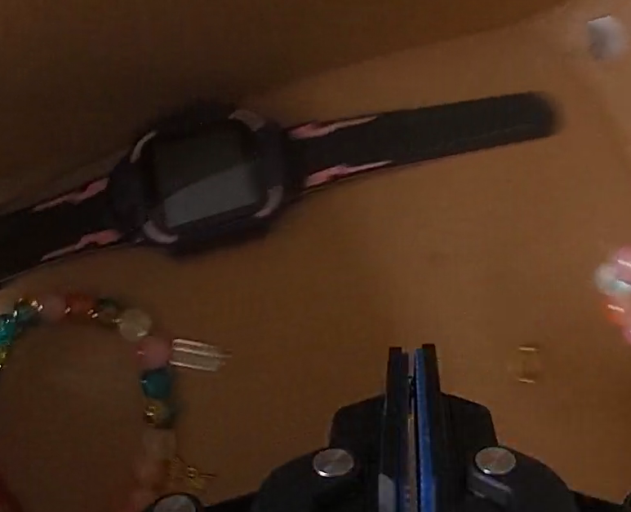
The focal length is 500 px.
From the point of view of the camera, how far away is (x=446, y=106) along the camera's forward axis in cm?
17.5

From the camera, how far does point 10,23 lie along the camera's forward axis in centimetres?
9.0

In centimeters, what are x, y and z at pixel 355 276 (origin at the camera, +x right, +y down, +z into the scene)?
(1.3, 0.7, 16.4)

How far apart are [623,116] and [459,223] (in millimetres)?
97

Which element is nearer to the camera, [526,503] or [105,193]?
[526,503]

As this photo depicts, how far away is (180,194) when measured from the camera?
145mm

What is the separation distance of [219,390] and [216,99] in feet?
0.31

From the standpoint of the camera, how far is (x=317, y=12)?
0.14 m

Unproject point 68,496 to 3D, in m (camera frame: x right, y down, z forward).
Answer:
(-0.084, 0.077, 0.137)

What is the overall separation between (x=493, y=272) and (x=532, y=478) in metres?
0.11

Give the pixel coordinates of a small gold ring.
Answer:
(525, 364)

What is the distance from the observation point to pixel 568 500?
0.202ft

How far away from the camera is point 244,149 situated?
151 millimetres

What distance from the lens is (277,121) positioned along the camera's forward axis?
0.16 meters

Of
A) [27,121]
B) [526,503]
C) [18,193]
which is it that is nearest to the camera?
[526,503]

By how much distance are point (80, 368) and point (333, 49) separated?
5.33 inches

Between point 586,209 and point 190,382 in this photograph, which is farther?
point 586,209

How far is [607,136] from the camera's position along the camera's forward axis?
0.19 meters

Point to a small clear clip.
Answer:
[198, 352]
